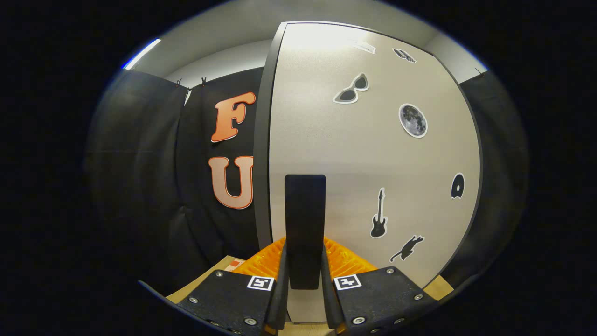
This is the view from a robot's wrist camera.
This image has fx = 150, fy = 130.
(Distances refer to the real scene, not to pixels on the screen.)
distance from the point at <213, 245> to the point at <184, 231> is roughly 219 millimeters
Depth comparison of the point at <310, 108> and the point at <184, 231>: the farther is the point at <184, 231>.
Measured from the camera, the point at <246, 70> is 718 millimeters away.
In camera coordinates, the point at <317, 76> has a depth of 177 millimeters.
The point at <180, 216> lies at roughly 685 millimeters from the camera.
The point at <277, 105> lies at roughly 184 millimeters from the camera.
